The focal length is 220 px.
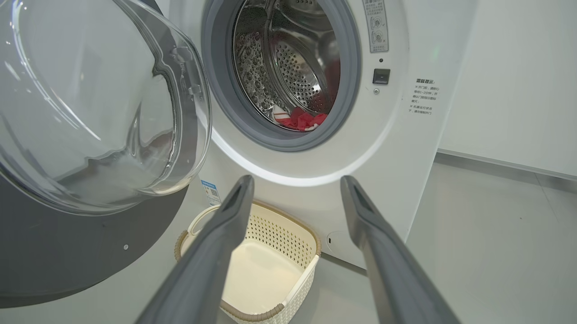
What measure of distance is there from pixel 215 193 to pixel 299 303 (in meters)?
0.365

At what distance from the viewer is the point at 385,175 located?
1.158 feet

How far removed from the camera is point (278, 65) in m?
0.734

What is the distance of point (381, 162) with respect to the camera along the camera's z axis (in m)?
0.345

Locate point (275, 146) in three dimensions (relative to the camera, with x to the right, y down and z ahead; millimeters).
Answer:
(-24, -27, 459)

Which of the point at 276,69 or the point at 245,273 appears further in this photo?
the point at 276,69

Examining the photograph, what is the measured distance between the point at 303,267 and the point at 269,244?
106mm

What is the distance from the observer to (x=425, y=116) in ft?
0.930

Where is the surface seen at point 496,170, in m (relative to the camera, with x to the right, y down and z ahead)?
(0.789, 0.039, 0.810)

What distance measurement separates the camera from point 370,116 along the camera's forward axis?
1.098 feet

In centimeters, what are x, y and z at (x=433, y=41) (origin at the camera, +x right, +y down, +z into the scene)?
(16.2, -13.2, 24.1)

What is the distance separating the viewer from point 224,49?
45.1 cm

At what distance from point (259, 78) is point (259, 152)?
0.300 metres

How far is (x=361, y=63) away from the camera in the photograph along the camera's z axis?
30.4 cm

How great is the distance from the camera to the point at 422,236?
59.5 centimetres

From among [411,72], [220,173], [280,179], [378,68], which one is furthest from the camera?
[220,173]

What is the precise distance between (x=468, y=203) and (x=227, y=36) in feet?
2.730

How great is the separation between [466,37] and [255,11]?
519 millimetres

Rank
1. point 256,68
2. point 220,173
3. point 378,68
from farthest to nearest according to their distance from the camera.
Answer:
point 256,68, point 220,173, point 378,68

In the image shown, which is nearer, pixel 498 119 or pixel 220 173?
pixel 220 173

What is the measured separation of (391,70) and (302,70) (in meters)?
0.470

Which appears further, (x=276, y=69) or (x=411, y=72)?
(x=276, y=69)

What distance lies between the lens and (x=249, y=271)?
530mm
